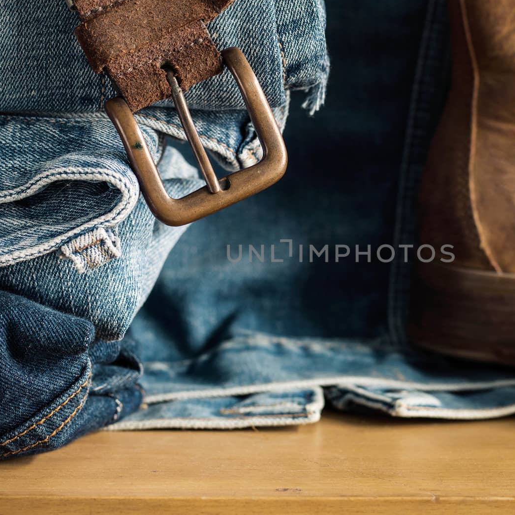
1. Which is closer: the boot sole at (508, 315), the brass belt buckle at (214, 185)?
The brass belt buckle.
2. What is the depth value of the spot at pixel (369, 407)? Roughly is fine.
15 in.
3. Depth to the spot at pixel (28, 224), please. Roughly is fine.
12 in.
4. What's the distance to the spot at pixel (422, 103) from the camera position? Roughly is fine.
19 in.
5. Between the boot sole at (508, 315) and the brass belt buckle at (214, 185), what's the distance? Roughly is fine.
7 in.
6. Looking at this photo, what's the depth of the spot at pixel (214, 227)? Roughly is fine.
19 in.
